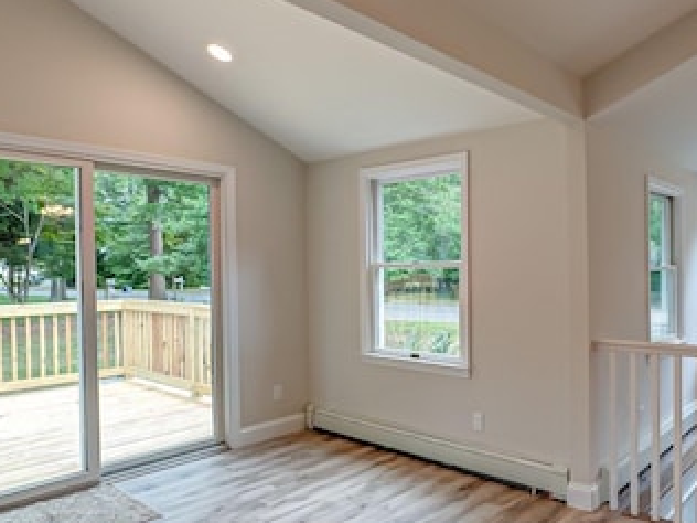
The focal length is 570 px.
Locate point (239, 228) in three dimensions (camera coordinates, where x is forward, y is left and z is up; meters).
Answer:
(4.62, 0.76, 0.24)

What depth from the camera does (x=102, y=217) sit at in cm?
418

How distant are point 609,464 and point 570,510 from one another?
36 cm

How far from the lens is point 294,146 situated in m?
4.80

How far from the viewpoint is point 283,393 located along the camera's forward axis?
192 inches

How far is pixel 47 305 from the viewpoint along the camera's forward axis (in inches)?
156

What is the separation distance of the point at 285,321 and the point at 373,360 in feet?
2.89

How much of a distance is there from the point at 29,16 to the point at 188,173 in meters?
1.22

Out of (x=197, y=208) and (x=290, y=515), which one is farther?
(x=197, y=208)

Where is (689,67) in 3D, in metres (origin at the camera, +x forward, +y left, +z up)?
(2.68, -1.76, 1.01)

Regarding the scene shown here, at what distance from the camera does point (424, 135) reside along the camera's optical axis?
13.0ft

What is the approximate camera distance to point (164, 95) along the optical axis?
429 centimetres

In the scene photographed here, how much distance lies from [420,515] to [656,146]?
9.54ft

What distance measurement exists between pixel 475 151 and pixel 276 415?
8.72 ft

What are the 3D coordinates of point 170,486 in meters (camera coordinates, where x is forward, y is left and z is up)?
(3.85, 1.06, -1.42)

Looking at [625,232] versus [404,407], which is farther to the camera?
[404,407]

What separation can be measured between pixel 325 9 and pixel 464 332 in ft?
7.62

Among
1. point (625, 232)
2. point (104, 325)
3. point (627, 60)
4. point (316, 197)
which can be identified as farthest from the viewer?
point (316, 197)

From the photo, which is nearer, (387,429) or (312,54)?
(312,54)

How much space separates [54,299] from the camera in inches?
156

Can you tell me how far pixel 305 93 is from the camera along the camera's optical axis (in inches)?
155

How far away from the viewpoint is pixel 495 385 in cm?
358

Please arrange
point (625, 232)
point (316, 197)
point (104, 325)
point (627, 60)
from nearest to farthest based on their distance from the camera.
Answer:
point (627, 60) < point (625, 232) < point (104, 325) < point (316, 197)
